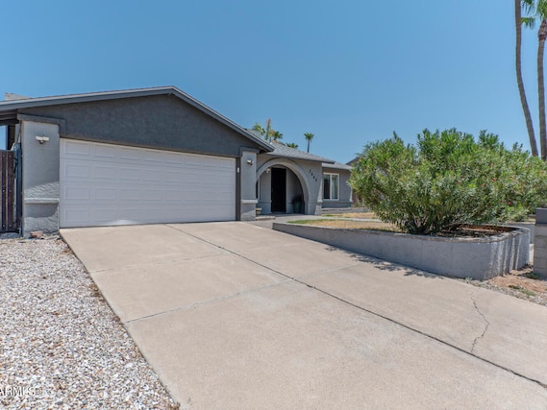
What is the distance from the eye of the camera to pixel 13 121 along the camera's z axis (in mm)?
7505

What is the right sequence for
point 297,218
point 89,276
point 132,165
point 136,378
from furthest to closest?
point 297,218 > point 132,165 > point 89,276 > point 136,378

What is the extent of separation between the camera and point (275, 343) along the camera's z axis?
2866 mm

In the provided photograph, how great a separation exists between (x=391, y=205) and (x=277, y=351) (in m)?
5.01

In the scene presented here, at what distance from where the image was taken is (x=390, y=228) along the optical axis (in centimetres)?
818

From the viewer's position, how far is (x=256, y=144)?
1122 cm

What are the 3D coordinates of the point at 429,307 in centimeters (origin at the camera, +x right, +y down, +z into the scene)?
(226, 149, 397)

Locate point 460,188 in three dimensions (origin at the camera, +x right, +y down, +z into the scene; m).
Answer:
(3.81, -0.34, 5.56)

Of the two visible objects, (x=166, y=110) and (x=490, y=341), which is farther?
(x=166, y=110)

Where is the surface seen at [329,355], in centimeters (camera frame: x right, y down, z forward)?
(55, 149, 270)

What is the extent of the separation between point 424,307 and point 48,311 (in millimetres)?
4879

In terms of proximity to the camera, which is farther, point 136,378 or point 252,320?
point 252,320

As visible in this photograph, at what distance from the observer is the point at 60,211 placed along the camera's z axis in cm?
735

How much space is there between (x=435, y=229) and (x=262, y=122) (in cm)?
2953

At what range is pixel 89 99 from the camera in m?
7.48

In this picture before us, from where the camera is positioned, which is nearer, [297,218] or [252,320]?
[252,320]

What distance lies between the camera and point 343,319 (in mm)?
3487

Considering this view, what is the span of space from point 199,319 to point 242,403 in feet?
4.51

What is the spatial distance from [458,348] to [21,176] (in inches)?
383

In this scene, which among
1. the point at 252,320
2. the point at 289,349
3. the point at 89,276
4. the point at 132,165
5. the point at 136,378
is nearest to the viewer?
the point at 136,378

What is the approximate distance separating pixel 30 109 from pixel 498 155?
37.5ft

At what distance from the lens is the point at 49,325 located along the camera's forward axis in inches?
113

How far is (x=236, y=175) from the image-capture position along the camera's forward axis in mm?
10852
